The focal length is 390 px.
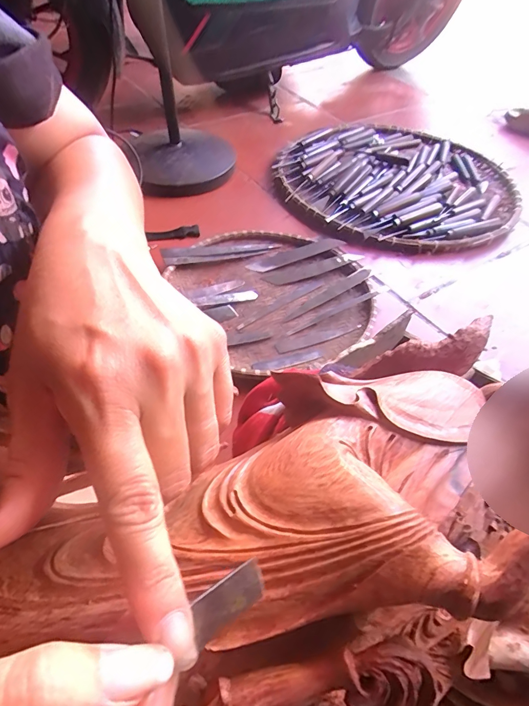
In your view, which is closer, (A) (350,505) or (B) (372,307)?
(A) (350,505)

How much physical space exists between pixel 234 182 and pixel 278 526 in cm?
89.8

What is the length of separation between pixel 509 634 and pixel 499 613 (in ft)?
0.567

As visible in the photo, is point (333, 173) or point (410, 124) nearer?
point (333, 173)

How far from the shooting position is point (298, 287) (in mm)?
656

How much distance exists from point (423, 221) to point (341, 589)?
2.488 feet

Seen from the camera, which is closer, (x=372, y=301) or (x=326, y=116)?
(x=372, y=301)

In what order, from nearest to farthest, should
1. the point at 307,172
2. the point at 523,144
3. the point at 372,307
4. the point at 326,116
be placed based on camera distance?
the point at 372,307 → the point at 307,172 → the point at 523,144 → the point at 326,116

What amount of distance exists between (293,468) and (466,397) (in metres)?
0.113

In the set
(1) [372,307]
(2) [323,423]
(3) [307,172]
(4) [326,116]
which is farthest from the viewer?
(4) [326,116]

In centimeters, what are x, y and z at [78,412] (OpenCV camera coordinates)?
(-5.9, 1.9, 12.5)

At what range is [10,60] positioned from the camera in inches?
7.94

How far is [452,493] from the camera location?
18.4 centimetres

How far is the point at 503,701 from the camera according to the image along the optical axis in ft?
0.824

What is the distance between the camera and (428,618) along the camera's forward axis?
0.174 meters

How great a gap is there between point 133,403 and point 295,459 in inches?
3.08

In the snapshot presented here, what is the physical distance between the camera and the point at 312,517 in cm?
15.5

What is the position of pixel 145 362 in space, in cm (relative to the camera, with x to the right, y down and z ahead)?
(-4.0, 0.3, 13.2)

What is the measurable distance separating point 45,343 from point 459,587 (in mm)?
164

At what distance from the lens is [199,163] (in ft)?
2.792

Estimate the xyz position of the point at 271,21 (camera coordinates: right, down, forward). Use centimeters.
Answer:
(1.6, -79.1, 94.0)

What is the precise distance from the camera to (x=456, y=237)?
2.428ft

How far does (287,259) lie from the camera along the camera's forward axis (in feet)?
2.318
